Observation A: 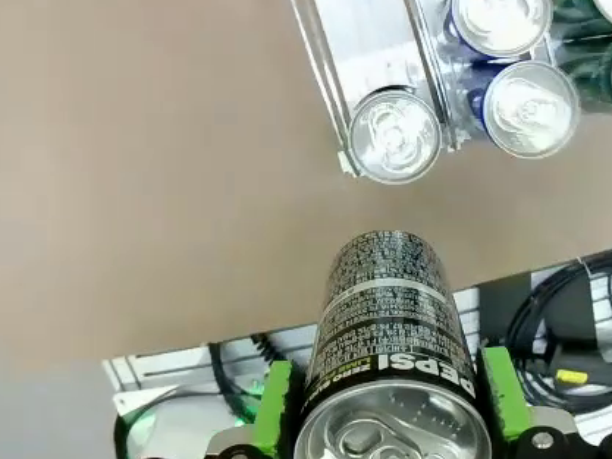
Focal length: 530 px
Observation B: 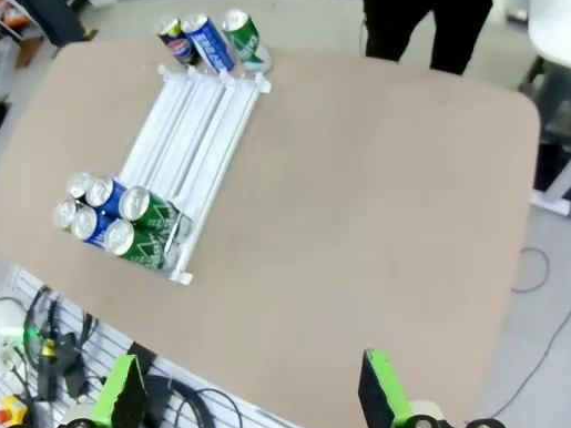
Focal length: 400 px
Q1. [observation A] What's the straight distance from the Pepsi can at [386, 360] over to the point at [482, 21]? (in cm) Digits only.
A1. 19.5

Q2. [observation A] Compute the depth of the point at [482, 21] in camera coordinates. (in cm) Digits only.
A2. 24.5

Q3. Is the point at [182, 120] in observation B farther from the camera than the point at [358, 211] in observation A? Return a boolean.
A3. true

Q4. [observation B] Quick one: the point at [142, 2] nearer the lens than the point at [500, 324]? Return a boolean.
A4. false

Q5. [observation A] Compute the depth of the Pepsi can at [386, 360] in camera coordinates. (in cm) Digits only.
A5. 12.4

